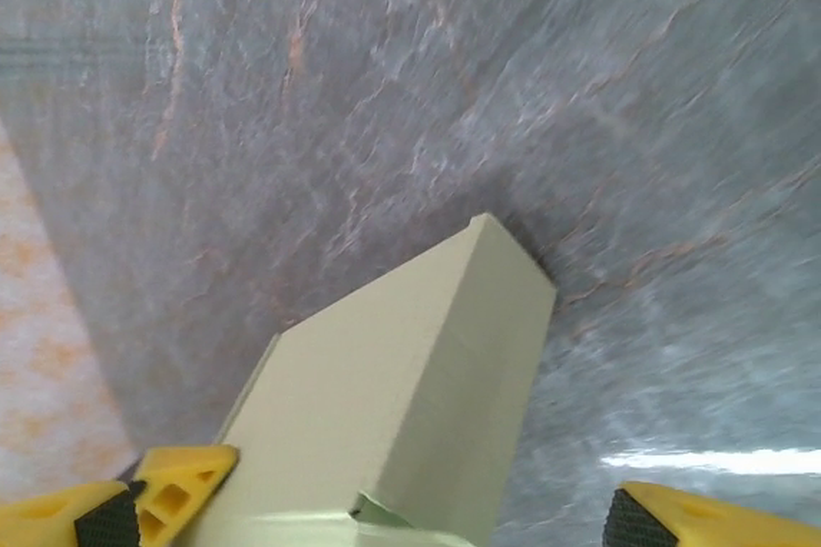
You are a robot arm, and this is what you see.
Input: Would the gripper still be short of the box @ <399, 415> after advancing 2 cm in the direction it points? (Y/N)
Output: Y
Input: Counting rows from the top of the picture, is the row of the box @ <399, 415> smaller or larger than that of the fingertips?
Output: smaller
